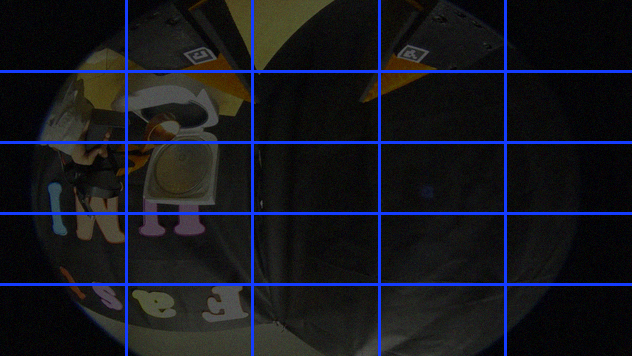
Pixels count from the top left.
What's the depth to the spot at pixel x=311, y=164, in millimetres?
597 mm
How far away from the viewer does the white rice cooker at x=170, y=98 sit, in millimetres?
254 mm
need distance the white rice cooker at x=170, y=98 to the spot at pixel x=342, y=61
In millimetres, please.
529 mm
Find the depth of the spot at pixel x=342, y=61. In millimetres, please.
504 mm
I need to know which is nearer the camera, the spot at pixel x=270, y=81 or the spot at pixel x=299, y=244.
The spot at pixel x=299, y=244
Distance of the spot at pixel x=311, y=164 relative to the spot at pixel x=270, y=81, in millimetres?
649 mm
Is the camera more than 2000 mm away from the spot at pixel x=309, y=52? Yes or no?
No
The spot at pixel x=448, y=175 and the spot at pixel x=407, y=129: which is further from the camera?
The spot at pixel x=407, y=129
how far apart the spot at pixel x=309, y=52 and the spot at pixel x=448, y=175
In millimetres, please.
807 mm
